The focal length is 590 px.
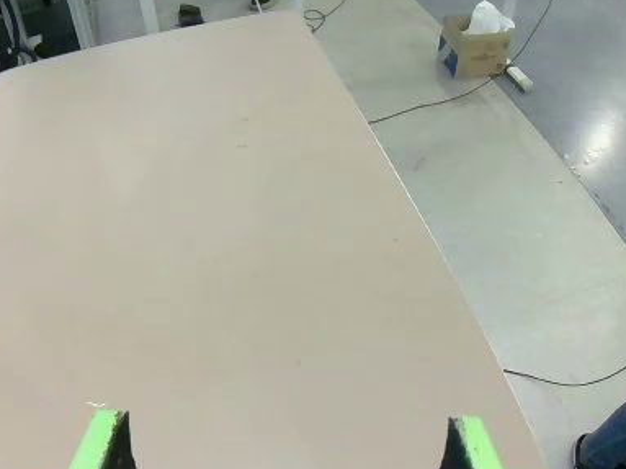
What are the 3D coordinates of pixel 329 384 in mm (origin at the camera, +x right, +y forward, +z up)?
(19, 598, -157)

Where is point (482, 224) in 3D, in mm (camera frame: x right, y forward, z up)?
(595, 1986, 35)

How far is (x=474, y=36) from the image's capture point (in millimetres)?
2447

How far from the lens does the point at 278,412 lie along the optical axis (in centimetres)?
57.7

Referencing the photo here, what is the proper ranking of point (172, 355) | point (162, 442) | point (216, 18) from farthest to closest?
point (216, 18) > point (172, 355) > point (162, 442)

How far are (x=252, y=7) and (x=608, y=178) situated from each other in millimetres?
1931

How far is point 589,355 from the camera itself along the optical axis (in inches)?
65.30

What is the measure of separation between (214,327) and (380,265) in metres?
0.211

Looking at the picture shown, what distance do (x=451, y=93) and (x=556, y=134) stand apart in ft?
1.615

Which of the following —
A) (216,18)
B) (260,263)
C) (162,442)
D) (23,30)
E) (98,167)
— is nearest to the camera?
(162,442)

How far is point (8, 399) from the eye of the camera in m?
0.571

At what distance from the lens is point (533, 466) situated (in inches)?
21.21

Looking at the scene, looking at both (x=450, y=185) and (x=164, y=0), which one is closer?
(x=450, y=185)

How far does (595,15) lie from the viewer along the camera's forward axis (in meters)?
3.105

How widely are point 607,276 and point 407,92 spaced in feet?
3.790

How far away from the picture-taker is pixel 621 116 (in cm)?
244.7

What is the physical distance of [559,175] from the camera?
216.9 centimetres

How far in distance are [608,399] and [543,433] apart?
0.261 metres

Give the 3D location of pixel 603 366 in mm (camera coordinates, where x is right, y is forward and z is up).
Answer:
(910, 1634, -400)

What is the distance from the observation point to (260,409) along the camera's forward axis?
578mm

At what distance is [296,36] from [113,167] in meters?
0.440

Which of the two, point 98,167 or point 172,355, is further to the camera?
point 98,167
